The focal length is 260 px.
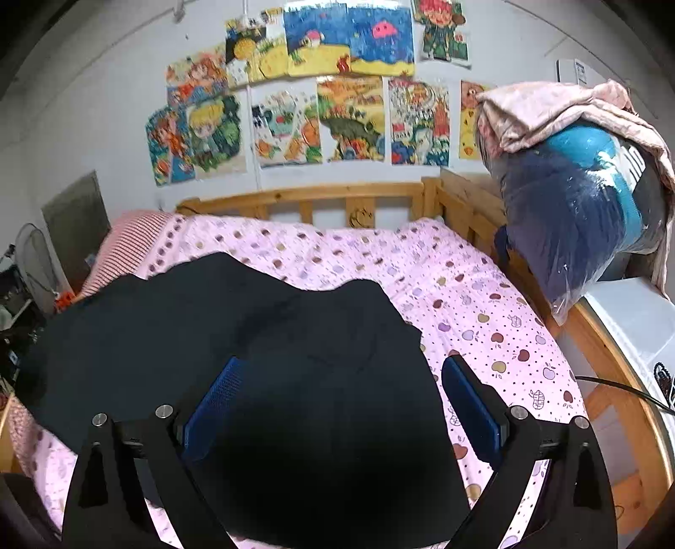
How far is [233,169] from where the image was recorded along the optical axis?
3.104ft

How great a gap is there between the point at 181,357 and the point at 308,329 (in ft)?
0.391

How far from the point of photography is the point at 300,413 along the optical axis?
16.5 cm

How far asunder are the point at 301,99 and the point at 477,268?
0.868 m

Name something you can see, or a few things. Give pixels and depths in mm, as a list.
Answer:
- wooden bed rail [321,196]: 973 mm

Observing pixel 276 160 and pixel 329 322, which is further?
pixel 276 160

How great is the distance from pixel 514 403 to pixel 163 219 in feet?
2.447

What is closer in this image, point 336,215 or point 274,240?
point 274,240

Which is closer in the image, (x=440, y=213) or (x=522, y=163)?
(x=522, y=163)

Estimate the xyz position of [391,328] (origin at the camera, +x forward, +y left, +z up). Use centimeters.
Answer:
(25.3, -5.1, -4.3)

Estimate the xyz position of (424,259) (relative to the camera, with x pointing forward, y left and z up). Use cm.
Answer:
(46.8, -15.8, 4.9)

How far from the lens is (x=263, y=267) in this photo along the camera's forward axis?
49.3cm

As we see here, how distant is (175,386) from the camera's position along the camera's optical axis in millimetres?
141

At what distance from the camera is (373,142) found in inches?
35.57

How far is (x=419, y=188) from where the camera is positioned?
37.46 inches

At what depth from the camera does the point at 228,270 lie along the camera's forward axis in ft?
0.914

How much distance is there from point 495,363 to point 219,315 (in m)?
0.303

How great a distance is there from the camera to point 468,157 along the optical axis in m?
0.920
